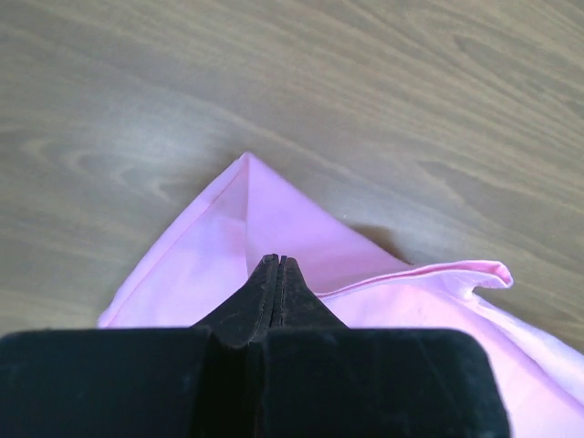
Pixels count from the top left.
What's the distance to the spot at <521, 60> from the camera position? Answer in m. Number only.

0.273

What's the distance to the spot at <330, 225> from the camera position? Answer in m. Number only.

0.255

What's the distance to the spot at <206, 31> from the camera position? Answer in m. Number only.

0.224

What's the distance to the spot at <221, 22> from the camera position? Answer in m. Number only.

0.225

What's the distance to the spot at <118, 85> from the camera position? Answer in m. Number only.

0.217

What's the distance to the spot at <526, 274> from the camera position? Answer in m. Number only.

0.300

